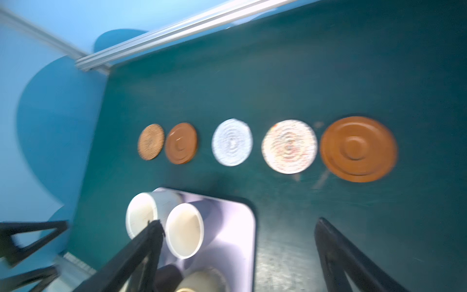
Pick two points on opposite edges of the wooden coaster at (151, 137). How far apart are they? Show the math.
Physical span ≈ 11.0 cm
Opposite edges: (145, 159), (156, 124)
Span in the image = √((156 - 145)² + (159 - 124)²) = 37 px
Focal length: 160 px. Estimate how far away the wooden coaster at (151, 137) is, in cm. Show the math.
Depth = focal length × physical span / span in the image = 160 × 11.0 / 37 = 47.6 cm
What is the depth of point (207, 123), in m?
0.45
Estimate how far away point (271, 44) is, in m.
0.42
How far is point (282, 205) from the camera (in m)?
0.33
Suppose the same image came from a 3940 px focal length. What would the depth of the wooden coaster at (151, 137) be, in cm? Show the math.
Depth = focal length × physical span / span in the image = 3940 × 11.0 / 37 = 1171.4 cm
